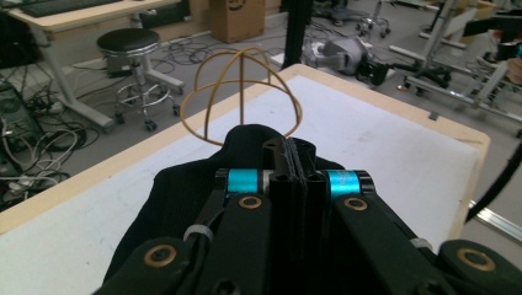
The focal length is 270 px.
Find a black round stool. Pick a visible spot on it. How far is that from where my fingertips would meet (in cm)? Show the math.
Where the fingertips would meet: at (283, 165), depth ~ 11.4 cm
Black round stool: at (131, 42), depth ~ 137.8 cm
Forward = object depth - fingertip depth = 137.8 - 11.4 = 126.4 cm
Right of the fingertips ~ -68.4 cm
Down from the fingertips ~ -55.4 cm
Total distance = sqrt(forward**2 + right**2 + down**2) = sqrt(126.4**2 + (-68.4)**2 + (-55.4)**2) = 154.0 cm
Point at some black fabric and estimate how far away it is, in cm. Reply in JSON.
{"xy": [184, 181], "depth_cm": 17.9}
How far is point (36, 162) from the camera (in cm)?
134.8
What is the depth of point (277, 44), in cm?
272.4
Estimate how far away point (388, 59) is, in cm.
256.7
